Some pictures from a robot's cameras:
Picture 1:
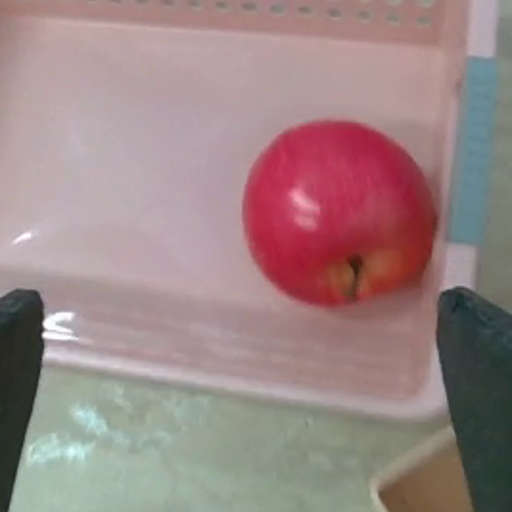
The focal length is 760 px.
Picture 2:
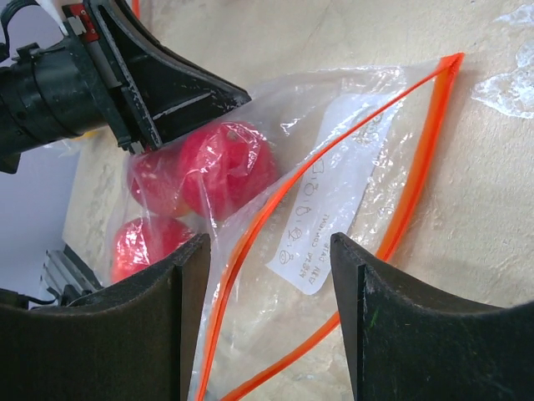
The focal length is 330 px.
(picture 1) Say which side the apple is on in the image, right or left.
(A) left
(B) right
B
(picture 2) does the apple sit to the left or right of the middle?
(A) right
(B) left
B
